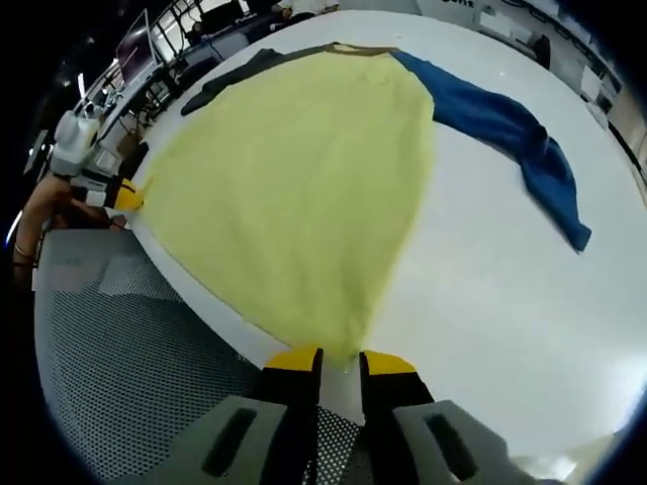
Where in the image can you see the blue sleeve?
(511, 136)

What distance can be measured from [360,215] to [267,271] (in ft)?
0.249

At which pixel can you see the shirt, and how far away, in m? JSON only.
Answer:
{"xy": [293, 172], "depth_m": 0.167}

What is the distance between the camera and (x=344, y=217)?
0.483ft

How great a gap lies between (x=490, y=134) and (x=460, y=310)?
176 millimetres

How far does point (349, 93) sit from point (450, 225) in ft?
0.601

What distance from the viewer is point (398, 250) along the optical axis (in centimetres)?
13.5

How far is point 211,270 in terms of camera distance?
15.4 centimetres

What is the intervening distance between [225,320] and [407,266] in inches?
5.37

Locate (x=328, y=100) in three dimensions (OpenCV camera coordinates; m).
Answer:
(-0.008, -0.169, 0.192)

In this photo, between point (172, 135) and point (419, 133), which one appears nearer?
point (419, 133)

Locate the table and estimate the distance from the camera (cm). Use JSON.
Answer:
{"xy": [485, 293], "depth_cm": 11.8}

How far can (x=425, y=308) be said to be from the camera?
123 millimetres

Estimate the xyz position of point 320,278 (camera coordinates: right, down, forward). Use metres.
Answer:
(-0.009, 0.016, 0.137)

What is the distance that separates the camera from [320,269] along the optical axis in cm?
13.9

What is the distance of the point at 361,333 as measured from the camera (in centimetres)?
12.3

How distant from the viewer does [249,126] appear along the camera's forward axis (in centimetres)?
20.0

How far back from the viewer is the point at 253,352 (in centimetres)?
13.1

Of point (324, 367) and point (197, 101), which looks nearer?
point (324, 367)

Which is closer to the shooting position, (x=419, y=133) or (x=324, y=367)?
(x=324, y=367)
